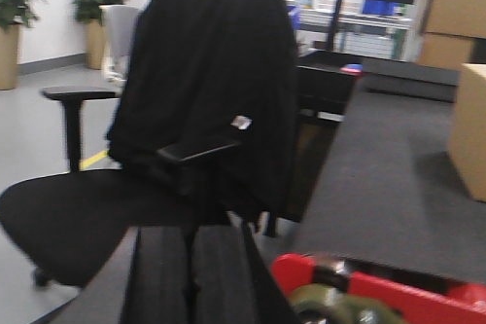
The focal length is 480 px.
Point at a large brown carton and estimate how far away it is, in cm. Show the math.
Position in the image: (447, 52)
Edges: (443, 68), (447, 35)
Size in pixels = √((447 − 443)² + (68 − 35)²) = 33 px
True size ≈ 7.7 cm
Depth = focal length × true size / size in pixels = 480 × 7.7 / 33 = 112.0 cm
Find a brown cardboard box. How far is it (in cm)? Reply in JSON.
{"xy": [465, 6], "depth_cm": 109.5}
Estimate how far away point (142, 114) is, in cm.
143.8
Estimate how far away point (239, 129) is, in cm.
127.7
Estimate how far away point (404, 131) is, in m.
0.98
